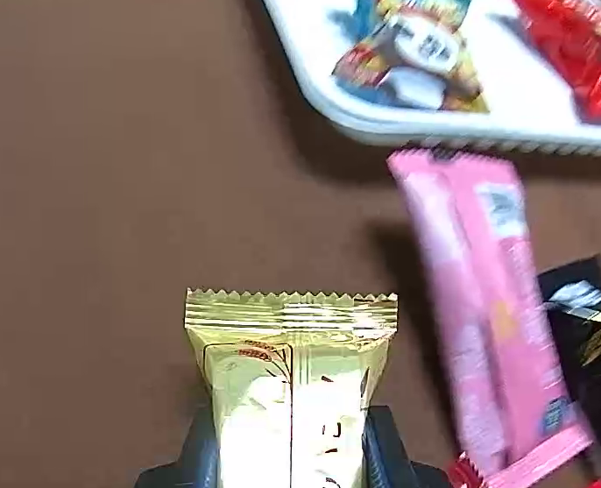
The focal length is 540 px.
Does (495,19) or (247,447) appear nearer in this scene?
(247,447)

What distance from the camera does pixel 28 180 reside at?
216 millimetres

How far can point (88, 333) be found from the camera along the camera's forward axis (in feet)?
0.598

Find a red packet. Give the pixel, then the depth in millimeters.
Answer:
(581, 50), 316 millimeters

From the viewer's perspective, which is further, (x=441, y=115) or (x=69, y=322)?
(x=441, y=115)

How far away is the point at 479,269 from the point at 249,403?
0.333ft

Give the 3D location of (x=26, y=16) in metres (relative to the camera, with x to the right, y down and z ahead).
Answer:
(-0.168, -0.144, 0.287)

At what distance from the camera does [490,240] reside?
0.613 ft

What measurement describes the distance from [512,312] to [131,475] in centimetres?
13.7

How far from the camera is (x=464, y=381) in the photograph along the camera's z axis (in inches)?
6.68

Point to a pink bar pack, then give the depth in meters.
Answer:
(489, 304), 0.175 meters

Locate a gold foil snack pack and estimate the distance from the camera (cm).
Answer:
(287, 427), 10.9 cm

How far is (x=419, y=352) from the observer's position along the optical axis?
0.205 meters

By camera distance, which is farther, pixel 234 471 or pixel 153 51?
pixel 153 51

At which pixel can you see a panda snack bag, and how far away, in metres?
(410, 45), 0.259 metres

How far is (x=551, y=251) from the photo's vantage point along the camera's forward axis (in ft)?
0.860

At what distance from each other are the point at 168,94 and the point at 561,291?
0.205m

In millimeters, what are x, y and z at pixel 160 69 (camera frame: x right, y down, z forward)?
(-74, -94, 277)

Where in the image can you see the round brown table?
(64, 146)

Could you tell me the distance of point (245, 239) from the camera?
22.5 cm

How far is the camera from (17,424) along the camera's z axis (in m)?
0.155

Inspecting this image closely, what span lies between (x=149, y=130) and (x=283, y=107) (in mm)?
70
